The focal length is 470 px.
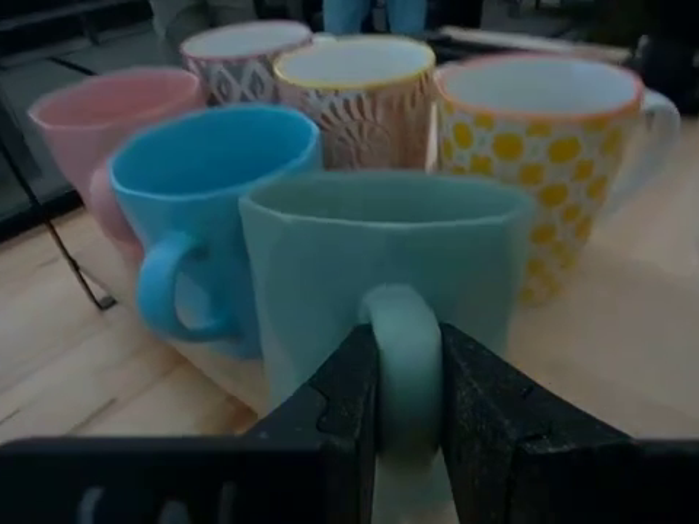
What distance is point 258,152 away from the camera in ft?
0.79

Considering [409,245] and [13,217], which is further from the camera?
[13,217]

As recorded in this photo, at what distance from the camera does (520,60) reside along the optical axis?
0.765 feet

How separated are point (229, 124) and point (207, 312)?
0.313ft

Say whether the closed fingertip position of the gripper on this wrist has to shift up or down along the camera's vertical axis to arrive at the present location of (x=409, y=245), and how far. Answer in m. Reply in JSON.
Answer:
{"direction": "up", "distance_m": 0.024}

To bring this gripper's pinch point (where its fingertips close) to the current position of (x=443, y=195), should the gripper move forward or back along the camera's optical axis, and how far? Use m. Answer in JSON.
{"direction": "forward", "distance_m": 0.047}

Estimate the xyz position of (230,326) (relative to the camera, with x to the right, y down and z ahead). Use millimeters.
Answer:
(-53, 29, 215)

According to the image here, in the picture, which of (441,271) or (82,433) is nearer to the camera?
(441,271)

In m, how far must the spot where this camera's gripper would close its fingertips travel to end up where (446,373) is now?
0.02

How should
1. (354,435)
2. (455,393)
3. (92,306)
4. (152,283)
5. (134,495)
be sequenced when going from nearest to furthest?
(134,495)
(354,435)
(455,393)
(152,283)
(92,306)

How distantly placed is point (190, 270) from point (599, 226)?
1.013 ft

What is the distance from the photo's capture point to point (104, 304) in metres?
0.34

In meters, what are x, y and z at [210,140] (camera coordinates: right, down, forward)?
(-0.070, -0.061, 0.241)

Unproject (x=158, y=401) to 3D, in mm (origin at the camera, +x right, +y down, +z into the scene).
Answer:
(-111, 81, 276)

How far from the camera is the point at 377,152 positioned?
0.804 ft

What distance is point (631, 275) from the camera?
0.853ft

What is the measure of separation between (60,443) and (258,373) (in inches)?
7.77

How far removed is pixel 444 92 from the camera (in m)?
0.20

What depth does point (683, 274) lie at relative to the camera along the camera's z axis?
1.019ft

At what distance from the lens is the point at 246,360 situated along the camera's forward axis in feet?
0.77

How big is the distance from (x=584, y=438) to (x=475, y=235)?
6.2 cm

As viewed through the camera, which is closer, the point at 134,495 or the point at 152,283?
the point at 134,495

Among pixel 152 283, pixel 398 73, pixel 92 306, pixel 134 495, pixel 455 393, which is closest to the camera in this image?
pixel 134 495

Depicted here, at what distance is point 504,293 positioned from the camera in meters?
0.12

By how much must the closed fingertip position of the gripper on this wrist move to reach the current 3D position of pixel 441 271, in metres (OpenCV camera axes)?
(0.008, -0.018, 0.002)

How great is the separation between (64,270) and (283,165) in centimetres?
23.9

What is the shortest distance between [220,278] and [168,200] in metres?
0.04
